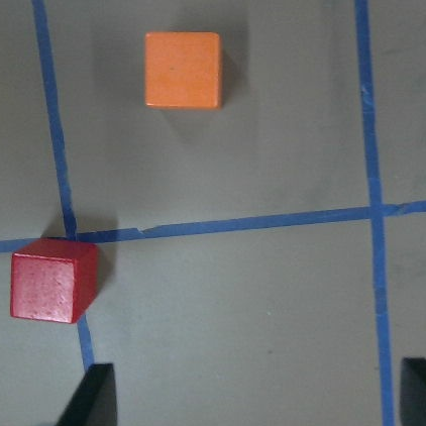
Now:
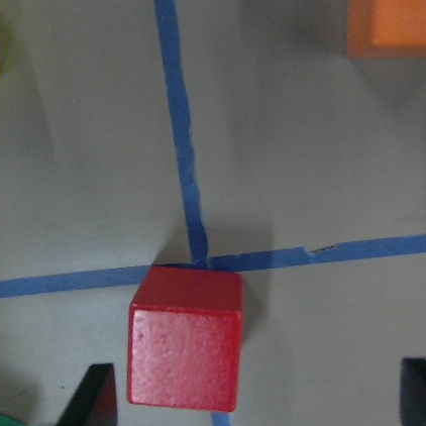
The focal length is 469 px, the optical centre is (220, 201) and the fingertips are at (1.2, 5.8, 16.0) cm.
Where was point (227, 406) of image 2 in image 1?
[72, 318]
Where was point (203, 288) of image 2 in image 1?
[61, 247]
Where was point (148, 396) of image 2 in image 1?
[23, 312]
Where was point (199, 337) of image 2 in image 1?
[54, 275]
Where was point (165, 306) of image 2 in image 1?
[32, 255]
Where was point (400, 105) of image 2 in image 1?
[191, 139]
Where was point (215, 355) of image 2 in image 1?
[64, 286]
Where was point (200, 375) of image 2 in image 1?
[55, 298]
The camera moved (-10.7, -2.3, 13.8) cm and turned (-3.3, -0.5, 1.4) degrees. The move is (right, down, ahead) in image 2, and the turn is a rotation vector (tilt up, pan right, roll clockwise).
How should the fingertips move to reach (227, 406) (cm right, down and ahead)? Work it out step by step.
Match in image 1: (72, 318)
Lens distortion: small
With the camera's turn undone = (72, 318) rotated by (3.3, 0.5, -1.4) degrees = (81, 293)
Disparity in x = 81 - 227 = -146 px
Pixels from centre = 81 - 220 = -139 px
Depth = (focal length * move right - pixels from centre * move ahead) / disparity = (469 * (-10.7) - (-139) * 13.8) / (-146) = (-5018.3 - (-1918.2)) / (-146) = -3100.1 / (-146) = 21.2 cm
Right of the camera = (x - centre x) * depth / focal length = (227 - 220) * 21.2 / 469 = 0.3 cm
Down from the camera = (y - centre y) * depth / focal length = (406 - 201) * 21.2 / 469 = 9.3 cm
Offset = (right, down, depth) - fingertips = (0.3, 9.3, 21.2) - (1.2, 5.8, 16.0) = (-0.9, 3.5, 5.2) cm
Is that point where the fingertips would close? no
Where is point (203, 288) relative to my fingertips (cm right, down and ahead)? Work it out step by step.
Match in image 1: (61, 247)
Lens distortion: small
With the camera's turn undone = (61, 247) rotated by (3.3, 0.5, -1.4) degrees = (67, 224)
Disparity in x = 67 - 203 = -136 px
Pixels from centre = 67 - 220 = -153 px
Depth = (focal length * move right - pixels from centre * move ahead) / disparity = (469 * (-10.7) - (-153) * 13.8) / (-136) = (-5018.3 - (-2111.4)) / (-136) = -2906.9 / (-136) = 21.4 cm
Right of the camera = (x - centre x) * depth / focal length = (203 - 220) * 21.4 / 469 = -0.8 cm
Down from the camera = (y - centre y) * depth / focal length = (288 - 201) * 21.4 / 469 = 4.0 cm
Offset = (right, down, depth) - fingertips = (-0.8, 4.0, 21.4) - (1.2, 5.8, 16.0) = (-2.0, -1.8, 5.4) cm
Is that point where the fingertips would close? no
